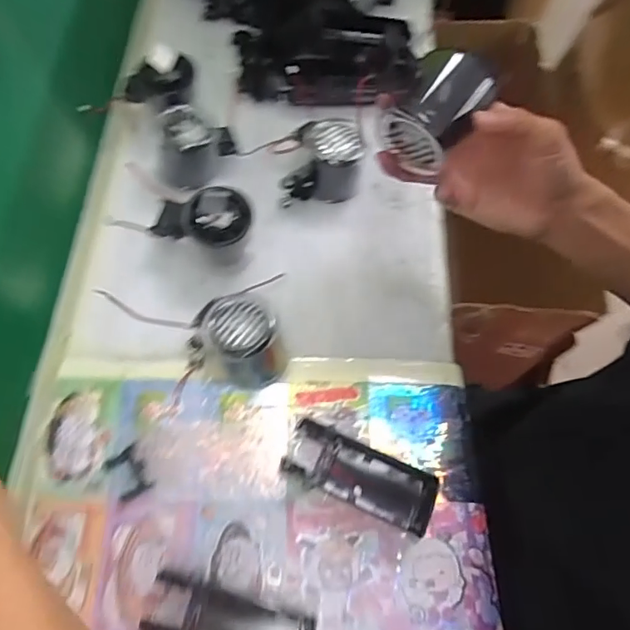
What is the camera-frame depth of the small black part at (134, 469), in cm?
37.0
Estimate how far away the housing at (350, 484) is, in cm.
36.5
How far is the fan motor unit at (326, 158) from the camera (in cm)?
45.5
